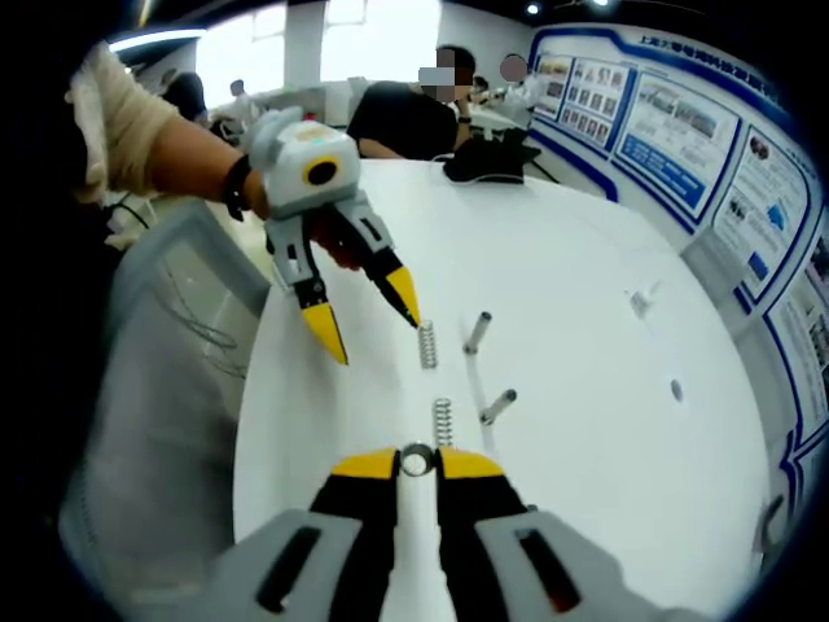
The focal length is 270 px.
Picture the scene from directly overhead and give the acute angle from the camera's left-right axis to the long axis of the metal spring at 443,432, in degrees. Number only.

90

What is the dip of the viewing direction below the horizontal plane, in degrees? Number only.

50

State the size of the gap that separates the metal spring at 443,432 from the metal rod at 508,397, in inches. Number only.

1

